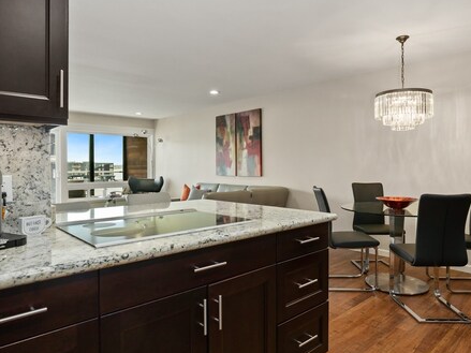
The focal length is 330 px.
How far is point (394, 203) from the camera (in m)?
3.221
